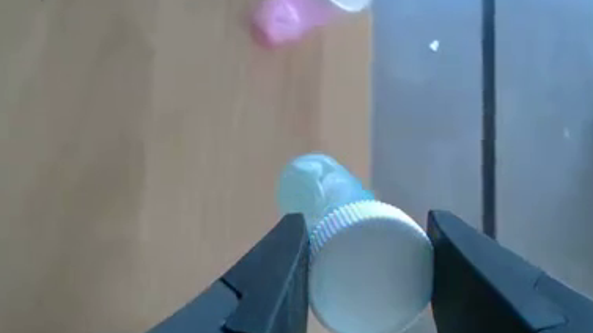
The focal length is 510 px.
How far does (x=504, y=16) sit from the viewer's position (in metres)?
1.941

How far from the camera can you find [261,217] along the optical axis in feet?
0.749

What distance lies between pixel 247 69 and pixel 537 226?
6.659 feet

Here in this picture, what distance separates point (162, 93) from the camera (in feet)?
0.680

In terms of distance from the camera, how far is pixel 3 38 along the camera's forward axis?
0.596 feet

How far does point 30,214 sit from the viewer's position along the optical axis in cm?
18.4

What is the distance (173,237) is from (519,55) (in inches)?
81.18

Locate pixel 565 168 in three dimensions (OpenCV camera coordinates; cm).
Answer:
(113.9, 1.0, 209.8)

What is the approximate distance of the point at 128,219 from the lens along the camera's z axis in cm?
19.9

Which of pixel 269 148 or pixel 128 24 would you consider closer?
pixel 128 24

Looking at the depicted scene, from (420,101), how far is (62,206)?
159.2 cm

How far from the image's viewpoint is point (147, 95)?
0.204 metres

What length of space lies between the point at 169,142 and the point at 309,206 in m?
0.092

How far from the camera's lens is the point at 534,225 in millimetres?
1971

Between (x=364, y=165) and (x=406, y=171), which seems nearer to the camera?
(x=364, y=165)

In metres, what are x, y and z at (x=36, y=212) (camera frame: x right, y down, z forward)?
(-0.092, 0.016, 0.185)

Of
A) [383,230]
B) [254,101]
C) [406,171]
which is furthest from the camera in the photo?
[406,171]
